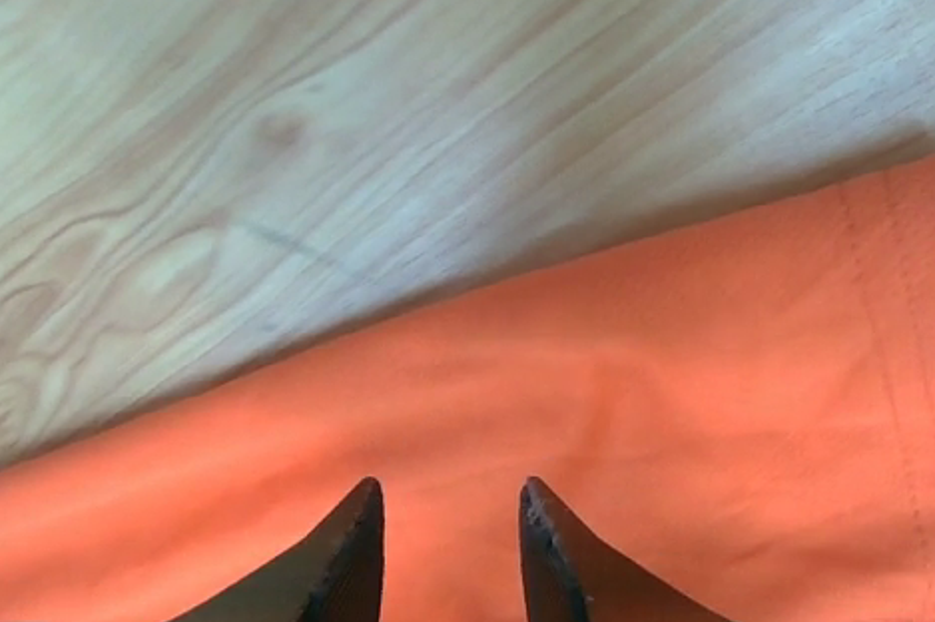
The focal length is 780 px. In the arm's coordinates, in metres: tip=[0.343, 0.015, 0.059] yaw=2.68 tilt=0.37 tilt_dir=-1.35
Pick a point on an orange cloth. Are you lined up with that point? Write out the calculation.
Orange cloth: pixel (770, 395)
Going straight down, the gripper lands at: (494, 390)
Error right in the picture ≈ 0.060 m
Error up in the picture ≈ 0.007 m
Picture right, in the arm's axes = (cos(yaw), sin(yaw)) = (cos(2.68), sin(2.68)) = (-0.895, 0.445)
Picture up, in the arm's axes = (-sin(yaw), cos(yaw)) = (-0.445, -0.895)
Move = error right × picture right + error up × picture up = 0.060 × (-0.895, 0.445) + 0.007 × (-0.445, -0.895) = (-0.057, 0.020) m
Target = tip + move = (0.343, 0.015) + (-0.057, 0.020) = (0.286, 0.035) m
Length of the move = √((-0.057)² + 0.020²) = 0.060 m
Lined up (within 0.02 m)? 0.060 ≥ 0.02, so no
